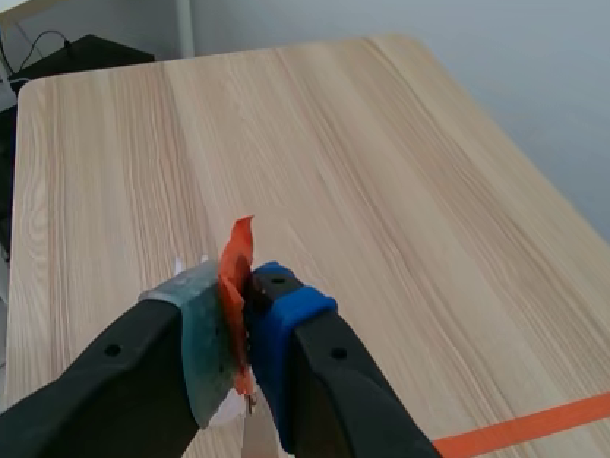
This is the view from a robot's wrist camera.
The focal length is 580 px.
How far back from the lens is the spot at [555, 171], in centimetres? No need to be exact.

116 centimetres

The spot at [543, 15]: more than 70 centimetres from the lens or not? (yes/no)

yes

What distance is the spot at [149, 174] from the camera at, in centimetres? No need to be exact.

68 centimetres

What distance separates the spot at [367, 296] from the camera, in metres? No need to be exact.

0.55 metres

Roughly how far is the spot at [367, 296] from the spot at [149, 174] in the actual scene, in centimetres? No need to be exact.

30 centimetres

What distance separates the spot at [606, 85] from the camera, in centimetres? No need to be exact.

102 centimetres

